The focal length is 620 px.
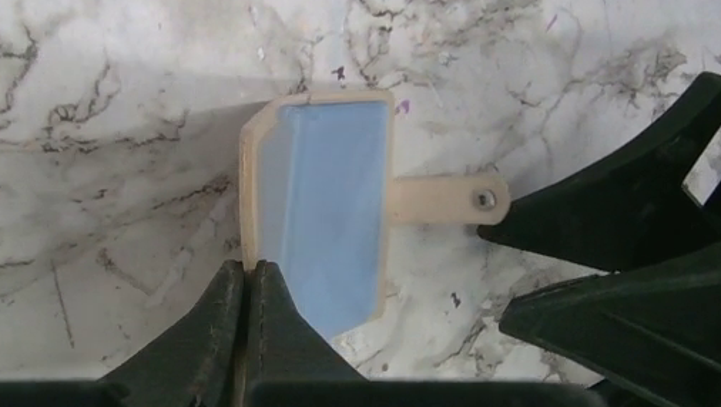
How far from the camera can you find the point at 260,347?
0.295 feet

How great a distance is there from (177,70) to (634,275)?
0.18 metres

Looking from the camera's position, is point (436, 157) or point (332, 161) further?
point (436, 157)

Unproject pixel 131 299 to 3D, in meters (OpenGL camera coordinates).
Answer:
(-0.082, -0.034, -0.213)

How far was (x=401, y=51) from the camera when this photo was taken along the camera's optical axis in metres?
0.28

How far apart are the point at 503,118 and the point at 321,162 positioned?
137 millimetres

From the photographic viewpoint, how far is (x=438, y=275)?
315mm

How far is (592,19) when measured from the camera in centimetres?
36.5

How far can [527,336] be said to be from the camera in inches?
9.76

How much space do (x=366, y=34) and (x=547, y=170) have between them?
0.490ft

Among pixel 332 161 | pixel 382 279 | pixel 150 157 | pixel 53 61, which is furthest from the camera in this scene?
pixel 382 279

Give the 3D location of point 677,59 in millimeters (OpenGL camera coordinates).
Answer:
(206, 95, -432)

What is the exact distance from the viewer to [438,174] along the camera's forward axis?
0.30 meters

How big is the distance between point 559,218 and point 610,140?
0.12m

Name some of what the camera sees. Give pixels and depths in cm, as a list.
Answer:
- blue card (334,205): 24.0 cm

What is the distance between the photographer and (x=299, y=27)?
0.790 feet

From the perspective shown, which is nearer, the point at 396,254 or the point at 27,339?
the point at 27,339

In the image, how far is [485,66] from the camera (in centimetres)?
31.4
